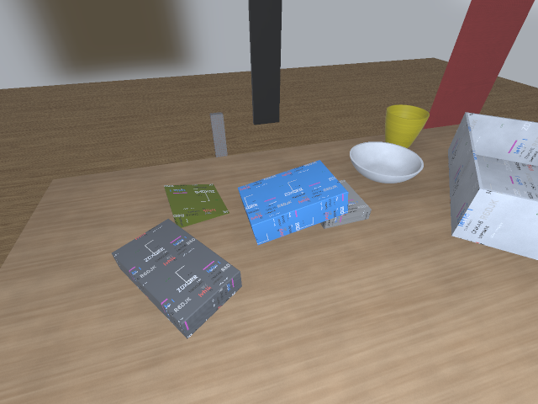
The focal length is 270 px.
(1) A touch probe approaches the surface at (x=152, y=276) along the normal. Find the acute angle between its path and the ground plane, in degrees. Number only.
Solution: 90
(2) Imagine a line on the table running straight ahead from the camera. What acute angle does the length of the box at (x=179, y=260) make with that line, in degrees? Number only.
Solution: 50
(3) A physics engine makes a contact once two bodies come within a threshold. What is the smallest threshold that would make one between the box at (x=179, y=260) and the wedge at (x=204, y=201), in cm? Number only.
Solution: 1
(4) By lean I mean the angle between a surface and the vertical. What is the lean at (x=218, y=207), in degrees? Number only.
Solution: 75
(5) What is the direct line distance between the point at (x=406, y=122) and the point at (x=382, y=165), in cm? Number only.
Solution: 9
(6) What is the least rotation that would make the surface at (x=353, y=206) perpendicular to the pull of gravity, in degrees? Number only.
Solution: 0
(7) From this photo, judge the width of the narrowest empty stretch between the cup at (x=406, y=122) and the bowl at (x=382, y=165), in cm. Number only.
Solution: 4
